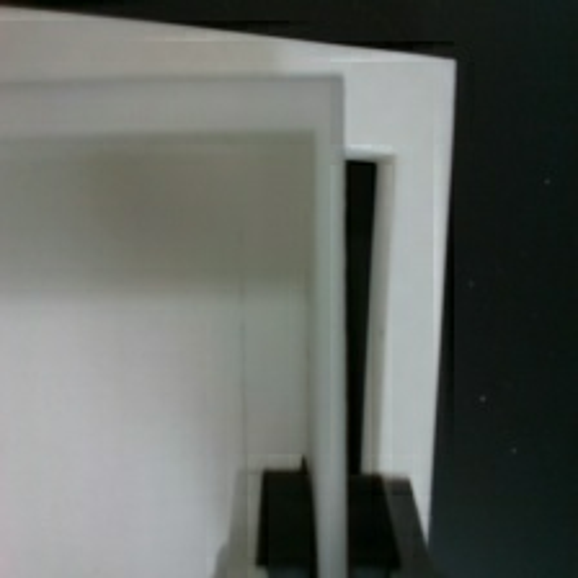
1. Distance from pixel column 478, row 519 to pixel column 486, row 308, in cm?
roughly 5.4 cm
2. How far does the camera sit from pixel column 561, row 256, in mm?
Pixel column 561, row 256 sits about 179 mm away.
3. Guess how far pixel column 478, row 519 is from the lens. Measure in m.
That's 0.185 m.
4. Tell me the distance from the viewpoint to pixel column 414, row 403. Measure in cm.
Close to 15.2 cm.
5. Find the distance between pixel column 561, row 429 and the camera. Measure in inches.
It's 7.2 in away.
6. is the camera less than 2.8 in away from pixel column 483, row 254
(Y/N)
N
